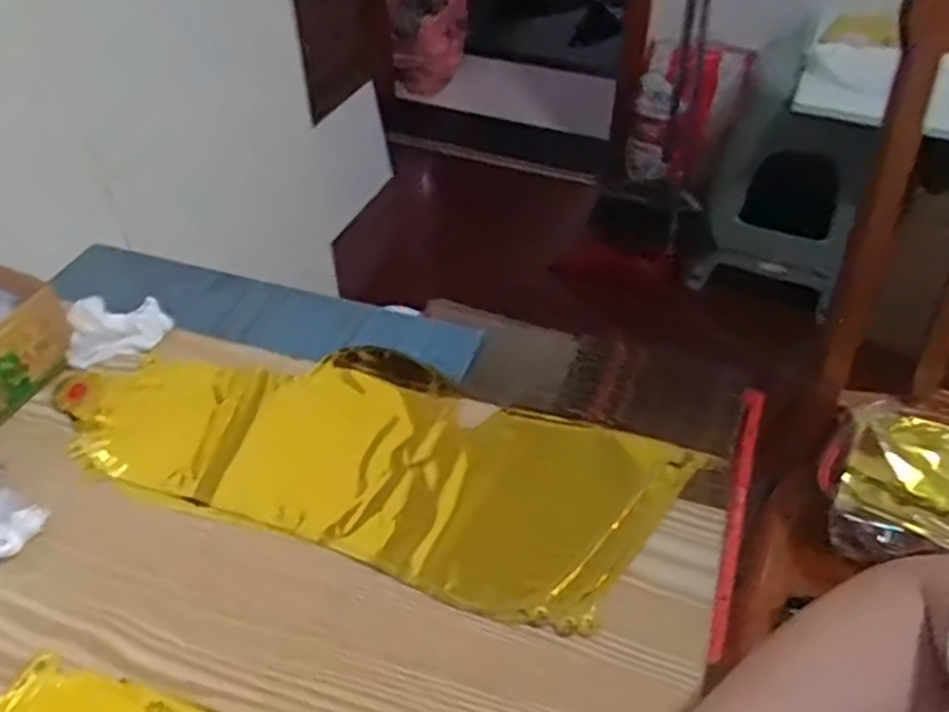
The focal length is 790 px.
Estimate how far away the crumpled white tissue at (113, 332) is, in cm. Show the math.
Edge pixels: (66, 351), (174, 323)
Real size ≈ 8.7 cm
Size in the image = sqrt((174 - 66)^2 + (351 - 323)^2) = 112 px
Distance from the camera = focal length * real size / size in the image = 790 * 8.7 / 112 = 61.4 cm
